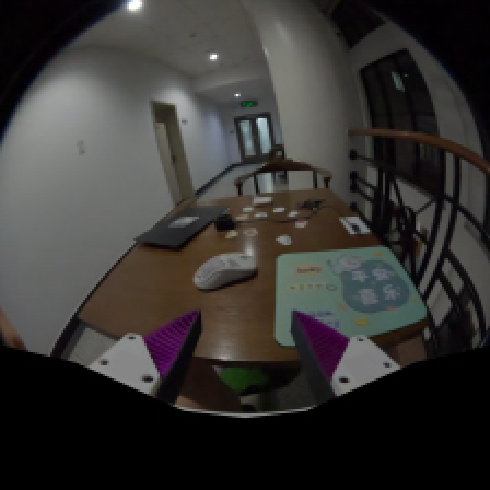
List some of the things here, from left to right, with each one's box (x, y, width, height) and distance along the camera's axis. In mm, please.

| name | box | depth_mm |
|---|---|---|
| black laptop | [136, 206, 92, 43] | 592 |
| white card | [168, 217, 31, 11] | 650 |
| white computer mouse | [195, 254, 63, 37] | 343 |
| small black box | [214, 214, 20, 18] | 555 |
| wooden chair | [234, 160, 98, 35] | 1372 |
| green mouse pad | [276, 247, 151, 99] | 265 |
| white card | [339, 217, 31, 17] | 486 |

